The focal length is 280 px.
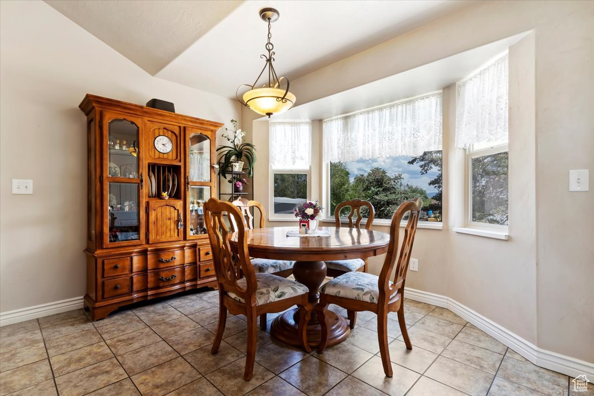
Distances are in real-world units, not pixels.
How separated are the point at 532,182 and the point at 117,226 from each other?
3.36 m

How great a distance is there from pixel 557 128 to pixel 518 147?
262mm

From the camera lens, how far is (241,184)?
3662 mm

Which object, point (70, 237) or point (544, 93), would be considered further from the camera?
point (70, 237)

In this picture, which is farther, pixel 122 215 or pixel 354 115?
pixel 354 115

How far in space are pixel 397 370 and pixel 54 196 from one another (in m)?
3.20

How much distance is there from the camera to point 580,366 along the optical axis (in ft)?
5.35

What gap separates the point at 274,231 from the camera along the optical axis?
2.46 meters

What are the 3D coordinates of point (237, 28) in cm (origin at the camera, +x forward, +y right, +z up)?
(239, -51, 145)

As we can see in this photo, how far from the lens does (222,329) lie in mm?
1880

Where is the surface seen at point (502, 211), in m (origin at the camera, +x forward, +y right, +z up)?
(2.28, 1.68, -0.11)

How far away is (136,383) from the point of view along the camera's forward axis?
1.59 m

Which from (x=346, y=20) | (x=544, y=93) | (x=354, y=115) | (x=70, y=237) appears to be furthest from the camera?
(x=354, y=115)

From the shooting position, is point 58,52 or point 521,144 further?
point 58,52

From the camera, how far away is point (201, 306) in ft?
9.07

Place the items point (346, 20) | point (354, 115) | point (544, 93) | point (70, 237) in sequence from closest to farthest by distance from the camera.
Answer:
point (544, 93)
point (346, 20)
point (70, 237)
point (354, 115)

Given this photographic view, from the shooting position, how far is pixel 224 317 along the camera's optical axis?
1886 millimetres

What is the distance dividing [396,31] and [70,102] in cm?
309

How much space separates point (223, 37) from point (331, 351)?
8.95 ft

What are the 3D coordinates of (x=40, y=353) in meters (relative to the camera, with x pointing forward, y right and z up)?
(1.93, -1.77, -1.07)

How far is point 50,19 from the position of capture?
2.57 metres

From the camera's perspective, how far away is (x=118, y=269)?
8.41 ft

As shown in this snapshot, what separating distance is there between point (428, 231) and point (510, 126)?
1212 mm
